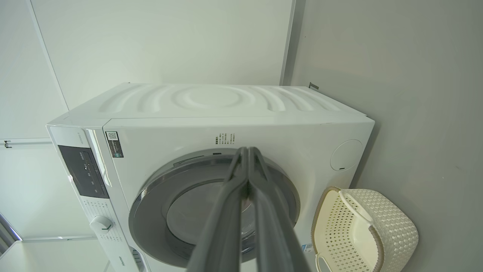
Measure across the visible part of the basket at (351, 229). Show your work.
Real size: about 26.4 cm
Edges: (312, 229), (416, 229)
Size in pixels = 416 - 312 = 104 px
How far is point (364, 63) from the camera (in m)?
0.54
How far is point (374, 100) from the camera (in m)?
0.50
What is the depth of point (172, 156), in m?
0.42
